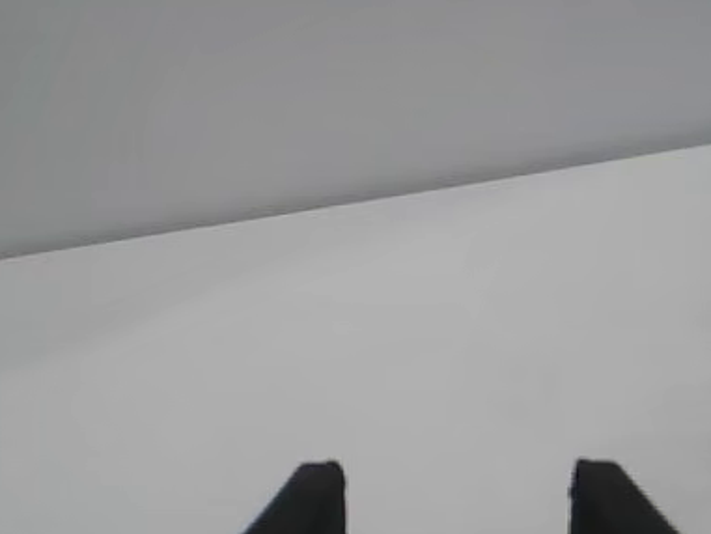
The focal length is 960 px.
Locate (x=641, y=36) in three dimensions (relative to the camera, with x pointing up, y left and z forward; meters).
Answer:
(0.104, -0.129, 0.430)

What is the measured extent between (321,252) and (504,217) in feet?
0.28

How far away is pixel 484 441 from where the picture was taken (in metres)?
0.32

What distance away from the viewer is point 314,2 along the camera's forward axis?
42.0 centimetres

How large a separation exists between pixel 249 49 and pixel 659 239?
19.6cm

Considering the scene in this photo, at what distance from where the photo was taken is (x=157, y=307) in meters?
0.43

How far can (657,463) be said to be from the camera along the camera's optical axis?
0.30 meters

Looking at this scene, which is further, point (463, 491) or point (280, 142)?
point (280, 142)

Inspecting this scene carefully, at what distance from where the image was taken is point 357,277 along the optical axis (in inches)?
16.44

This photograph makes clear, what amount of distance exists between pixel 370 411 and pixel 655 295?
12.2cm

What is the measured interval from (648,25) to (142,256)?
0.838 ft

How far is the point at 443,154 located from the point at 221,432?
0.605 feet

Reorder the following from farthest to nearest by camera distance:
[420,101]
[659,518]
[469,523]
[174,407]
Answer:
[420,101] → [174,407] → [469,523] → [659,518]

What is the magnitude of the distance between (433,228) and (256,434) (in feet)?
0.45

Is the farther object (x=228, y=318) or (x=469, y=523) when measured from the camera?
(x=228, y=318)

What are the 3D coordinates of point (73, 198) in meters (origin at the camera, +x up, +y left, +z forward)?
(0.032, 0.132, 0.476)

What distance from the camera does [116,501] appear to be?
0.34 m

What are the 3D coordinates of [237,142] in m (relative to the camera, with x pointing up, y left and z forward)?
(0.057, 0.054, 0.460)

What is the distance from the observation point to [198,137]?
458 millimetres

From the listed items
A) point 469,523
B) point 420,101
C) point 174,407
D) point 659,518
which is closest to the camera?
point 659,518

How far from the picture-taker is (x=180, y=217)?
1.592 ft

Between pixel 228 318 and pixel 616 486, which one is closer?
pixel 616 486

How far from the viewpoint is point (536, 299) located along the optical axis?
15.04 inches
